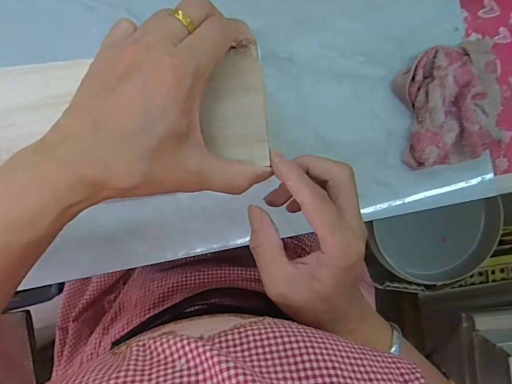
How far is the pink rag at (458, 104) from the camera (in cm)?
35.9
